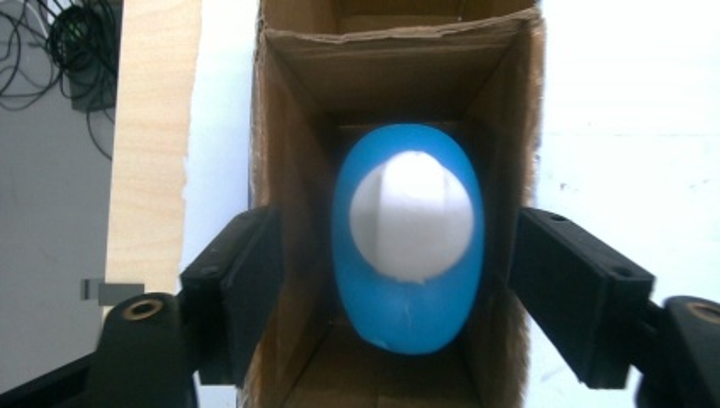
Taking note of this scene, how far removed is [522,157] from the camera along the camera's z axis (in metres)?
0.118

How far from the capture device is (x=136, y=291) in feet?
1.034

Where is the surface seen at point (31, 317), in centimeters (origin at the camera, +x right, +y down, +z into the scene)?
(-97.4, 33.3, 108.3)

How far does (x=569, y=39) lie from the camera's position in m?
0.288

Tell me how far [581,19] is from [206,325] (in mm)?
343

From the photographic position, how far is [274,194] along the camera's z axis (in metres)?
0.133

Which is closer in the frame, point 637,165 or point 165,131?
point 637,165

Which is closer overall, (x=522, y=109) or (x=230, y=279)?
(x=230, y=279)

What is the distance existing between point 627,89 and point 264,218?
31.0 centimetres

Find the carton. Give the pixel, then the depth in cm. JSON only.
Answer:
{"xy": [281, 170], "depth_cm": 14.4}

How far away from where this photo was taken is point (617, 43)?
11.18 inches

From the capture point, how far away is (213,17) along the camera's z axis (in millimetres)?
316

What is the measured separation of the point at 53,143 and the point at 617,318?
1.437m

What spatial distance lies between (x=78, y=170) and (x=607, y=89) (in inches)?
51.39

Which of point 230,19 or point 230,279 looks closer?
point 230,279

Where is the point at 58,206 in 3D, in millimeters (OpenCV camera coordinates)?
(-902, 6, 1092)

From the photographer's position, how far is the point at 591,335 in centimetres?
6.8

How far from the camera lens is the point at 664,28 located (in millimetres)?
281
